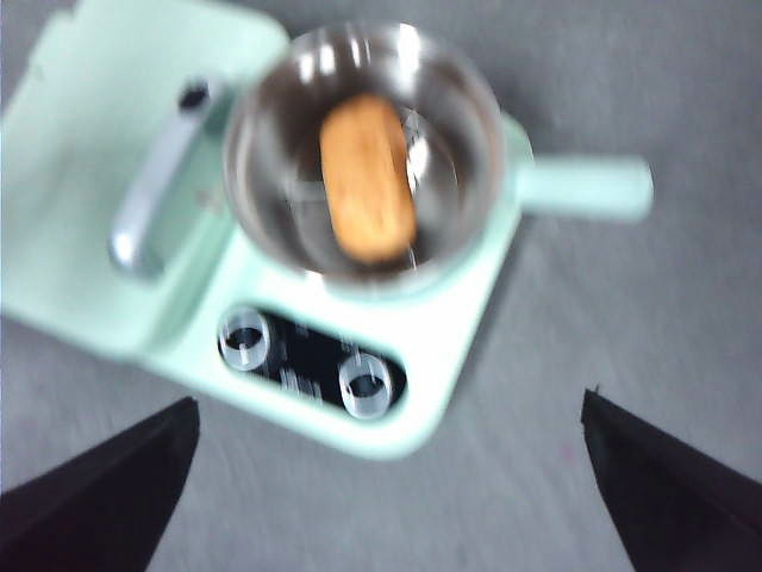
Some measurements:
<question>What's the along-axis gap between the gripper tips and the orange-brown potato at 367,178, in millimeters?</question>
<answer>187 mm</answer>
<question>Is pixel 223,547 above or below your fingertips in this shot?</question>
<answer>below</answer>
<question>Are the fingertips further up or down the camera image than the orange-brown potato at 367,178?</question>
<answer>down</answer>
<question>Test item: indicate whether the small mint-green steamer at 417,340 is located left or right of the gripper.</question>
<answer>right</answer>
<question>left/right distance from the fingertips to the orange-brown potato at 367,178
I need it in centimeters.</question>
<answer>left 1.3 cm</answer>
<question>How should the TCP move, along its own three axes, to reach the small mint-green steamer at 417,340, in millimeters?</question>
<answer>right 17 mm / down 93 mm / forward 217 mm</answer>
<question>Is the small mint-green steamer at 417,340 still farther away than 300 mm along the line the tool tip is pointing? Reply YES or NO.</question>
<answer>NO</answer>
